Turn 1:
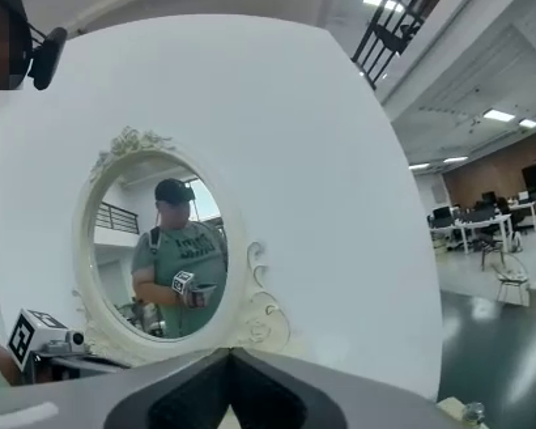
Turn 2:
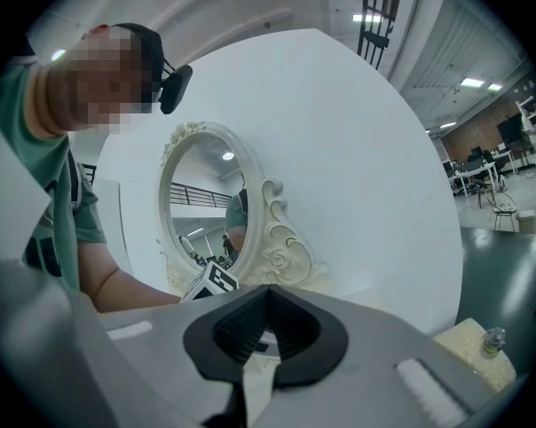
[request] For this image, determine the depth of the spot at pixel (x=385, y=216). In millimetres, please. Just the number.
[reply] 313
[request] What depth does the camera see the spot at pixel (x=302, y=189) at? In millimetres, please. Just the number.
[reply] 374
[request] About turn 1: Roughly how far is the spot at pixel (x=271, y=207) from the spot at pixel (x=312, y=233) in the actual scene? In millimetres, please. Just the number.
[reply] 138
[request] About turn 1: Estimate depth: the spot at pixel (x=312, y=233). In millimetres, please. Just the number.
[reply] 557
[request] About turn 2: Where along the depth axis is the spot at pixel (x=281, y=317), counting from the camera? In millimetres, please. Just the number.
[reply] 82
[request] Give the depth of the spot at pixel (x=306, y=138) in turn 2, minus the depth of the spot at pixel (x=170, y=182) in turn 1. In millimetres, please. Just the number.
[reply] -169
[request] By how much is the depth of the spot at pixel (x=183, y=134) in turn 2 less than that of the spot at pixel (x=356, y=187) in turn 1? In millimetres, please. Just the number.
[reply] 163
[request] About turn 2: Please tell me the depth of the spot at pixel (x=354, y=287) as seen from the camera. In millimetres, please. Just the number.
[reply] 331
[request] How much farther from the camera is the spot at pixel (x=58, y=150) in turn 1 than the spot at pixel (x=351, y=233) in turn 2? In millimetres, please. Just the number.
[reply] 123
